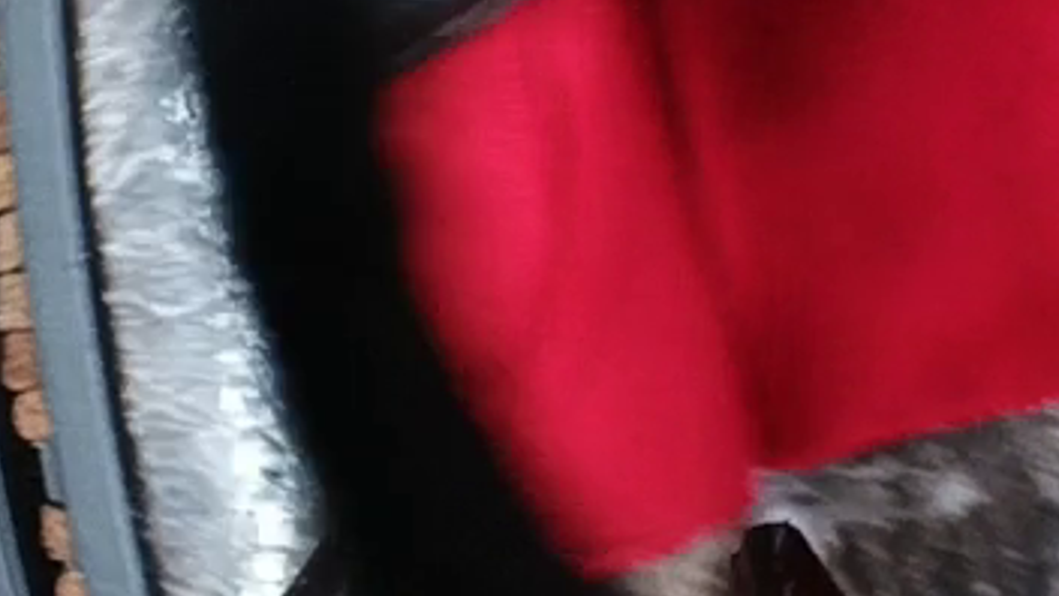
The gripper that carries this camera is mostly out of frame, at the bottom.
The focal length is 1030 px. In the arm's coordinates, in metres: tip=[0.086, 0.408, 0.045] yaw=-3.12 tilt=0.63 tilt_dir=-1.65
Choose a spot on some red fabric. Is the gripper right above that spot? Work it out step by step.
Red fabric: pixel (819, 188)
Where the gripper would land: (554, 531)
Offset right in the picture ~ 0.031 m
Offset up in the picture ~ 0.034 m
Picture right, in the arm's axes = (cos(yaw), sin(yaw)) = (cos(-3.12), sin(-3.12)) = (-1.000, -0.022)
Picture up, in the arm's axes = (-sin(yaw), cos(yaw)) = (0.022, -1.000)
Move = offset right * picture right + offset up * picture up = 0.031 * (-1.000, -0.022) + 0.034 * (0.022, -1.000) = (-0.030, -0.035) m
Goal = tip + move = (0.086, 0.408) + (-0.030, -0.035) = (0.056, 0.373) m
Distance to move = sqrt((-0.030)**2 + (-0.035)**2) = 0.046 m
Lined up (within 0.02 m)? 0.046 >= 0.02, so no
